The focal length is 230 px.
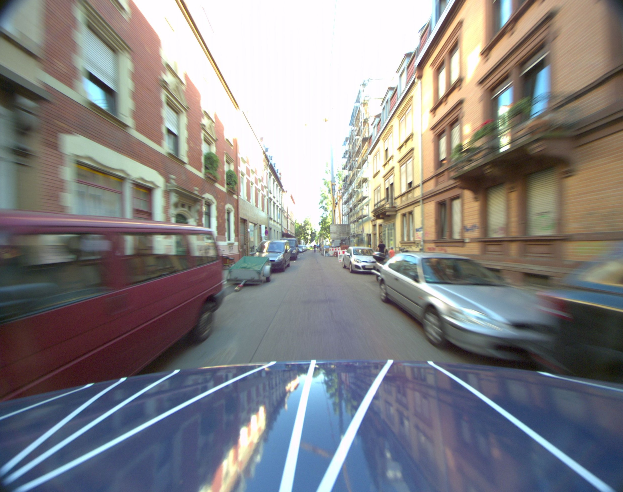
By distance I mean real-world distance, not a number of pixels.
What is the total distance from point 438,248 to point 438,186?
3068 mm

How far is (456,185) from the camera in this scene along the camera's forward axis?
28.3 feet

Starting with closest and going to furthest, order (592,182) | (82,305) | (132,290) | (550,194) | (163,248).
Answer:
(82,305), (163,248), (132,290), (592,182), (550,194)

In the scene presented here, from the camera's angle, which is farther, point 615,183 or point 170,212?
point 170,212

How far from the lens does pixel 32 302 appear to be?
194cm

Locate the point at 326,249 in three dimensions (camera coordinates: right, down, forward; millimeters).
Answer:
(2187, 558, 33241)

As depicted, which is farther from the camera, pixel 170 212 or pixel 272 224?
pixel 272 224

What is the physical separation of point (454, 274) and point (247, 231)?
17417 mm

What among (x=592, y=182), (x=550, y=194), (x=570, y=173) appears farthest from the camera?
(x=550, y=194)

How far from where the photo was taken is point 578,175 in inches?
208

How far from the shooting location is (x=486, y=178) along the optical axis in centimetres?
808

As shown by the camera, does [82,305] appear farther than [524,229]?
No

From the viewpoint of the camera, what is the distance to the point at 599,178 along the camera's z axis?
4894 mm

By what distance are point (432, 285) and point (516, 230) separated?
389 cm

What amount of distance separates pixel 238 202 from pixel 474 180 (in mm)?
14625

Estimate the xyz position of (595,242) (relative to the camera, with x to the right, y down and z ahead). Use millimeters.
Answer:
(6313, -82, 4971)

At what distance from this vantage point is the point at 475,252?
28.7 ft

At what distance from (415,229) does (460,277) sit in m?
9.58

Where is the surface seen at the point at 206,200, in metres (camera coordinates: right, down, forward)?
(-5.68, -2.44, 12.40)

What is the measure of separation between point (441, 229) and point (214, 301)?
36.4 feet

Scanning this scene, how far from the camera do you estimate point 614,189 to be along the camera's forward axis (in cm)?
466

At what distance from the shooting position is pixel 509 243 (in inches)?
279

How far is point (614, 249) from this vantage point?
4.66 m
